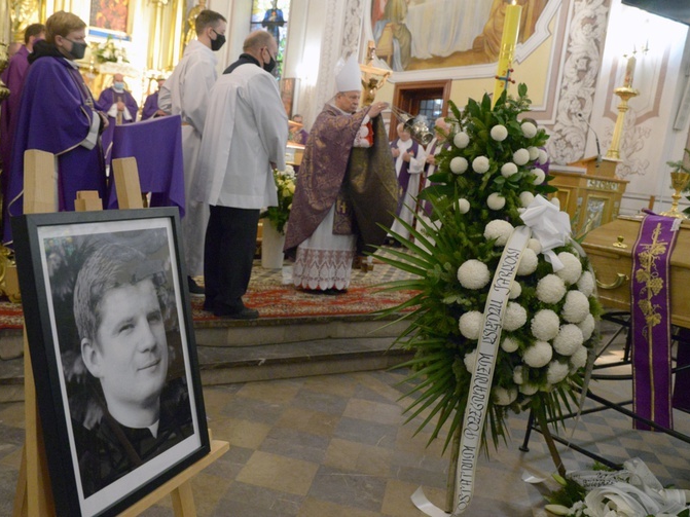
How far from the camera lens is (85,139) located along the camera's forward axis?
10.2ft

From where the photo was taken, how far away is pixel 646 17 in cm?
649

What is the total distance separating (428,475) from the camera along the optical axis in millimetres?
2451

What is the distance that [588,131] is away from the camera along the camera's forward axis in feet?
23.0

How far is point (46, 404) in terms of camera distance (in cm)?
105

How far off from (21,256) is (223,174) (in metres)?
2.28

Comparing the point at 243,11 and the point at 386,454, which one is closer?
the point at 386,454

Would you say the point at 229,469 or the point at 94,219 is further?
the point at 229,469

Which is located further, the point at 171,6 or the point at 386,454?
the point at 171,6

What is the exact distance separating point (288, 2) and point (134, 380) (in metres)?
12.4

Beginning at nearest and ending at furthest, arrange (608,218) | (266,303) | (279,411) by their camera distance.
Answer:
(279,411) → (266,303) → (608,218)

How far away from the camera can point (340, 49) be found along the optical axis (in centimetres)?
1075

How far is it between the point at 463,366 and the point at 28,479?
4.26 feet

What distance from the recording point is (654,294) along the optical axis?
7.04 ft

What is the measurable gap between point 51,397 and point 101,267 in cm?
27

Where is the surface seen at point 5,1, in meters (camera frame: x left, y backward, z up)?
(1.63, -2.89, 1.24)

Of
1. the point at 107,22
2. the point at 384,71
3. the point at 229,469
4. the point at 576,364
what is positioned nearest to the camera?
the point at 576,364

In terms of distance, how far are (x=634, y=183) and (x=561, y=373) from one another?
5.66 meters

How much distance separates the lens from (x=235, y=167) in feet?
11.0

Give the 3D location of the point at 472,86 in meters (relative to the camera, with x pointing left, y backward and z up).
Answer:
(-1.84, -8.54, 2.48)

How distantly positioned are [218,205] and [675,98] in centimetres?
548

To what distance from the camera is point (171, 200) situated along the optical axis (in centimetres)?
311

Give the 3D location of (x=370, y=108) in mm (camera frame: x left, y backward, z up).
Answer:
(-168, -3880, 980)
